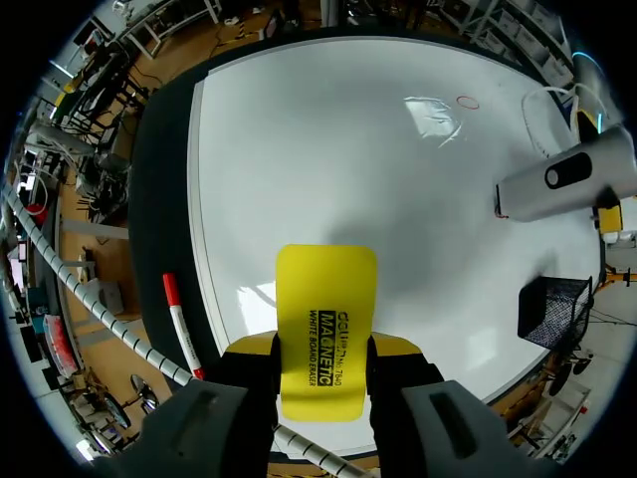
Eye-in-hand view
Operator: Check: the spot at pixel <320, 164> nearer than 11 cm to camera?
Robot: No.
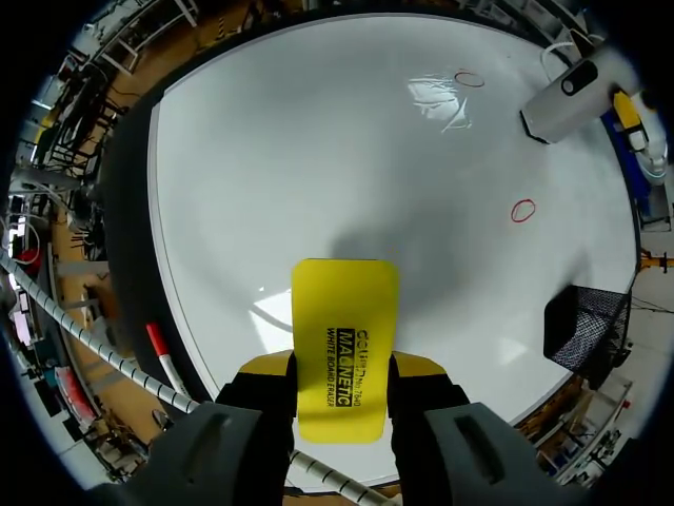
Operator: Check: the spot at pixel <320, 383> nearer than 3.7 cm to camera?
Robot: No.
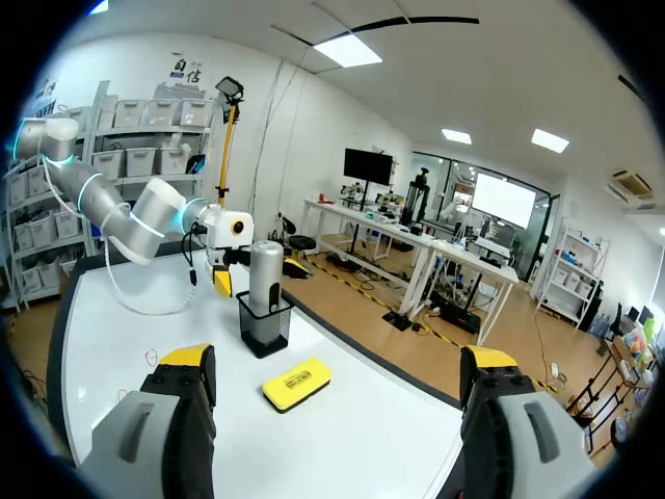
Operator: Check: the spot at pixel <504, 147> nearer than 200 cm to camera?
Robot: No.
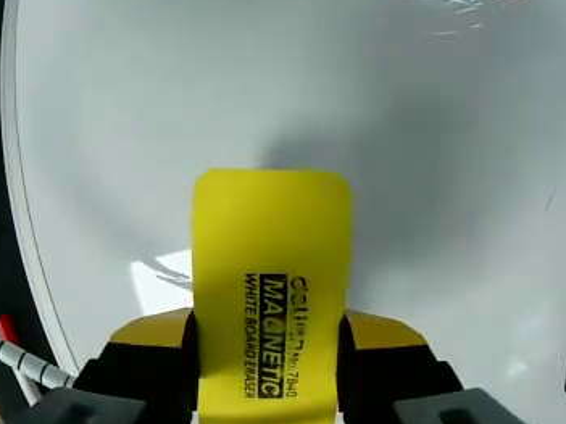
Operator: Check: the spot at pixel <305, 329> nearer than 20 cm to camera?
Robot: Yes.
